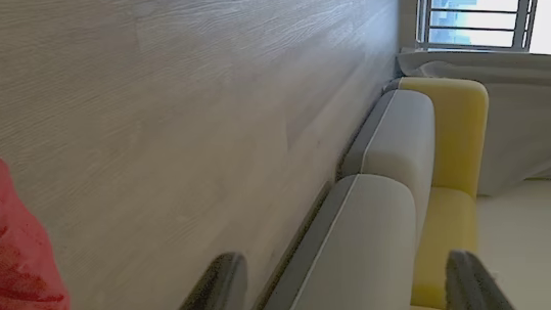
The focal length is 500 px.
viewer distance to point (29, 148):
0.61 m
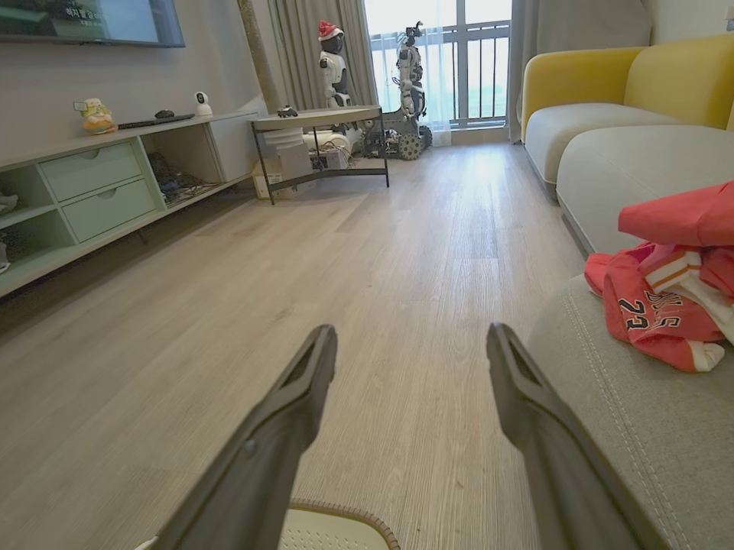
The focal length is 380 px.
viewer distance to point (78, 73):
1.85 m
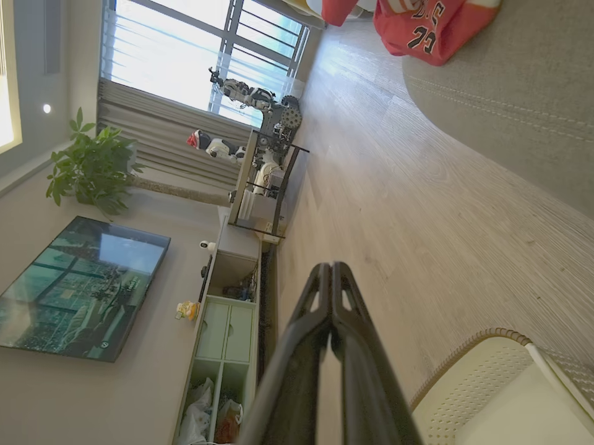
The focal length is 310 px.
viewer distance to point (370, 131):
1.32 m
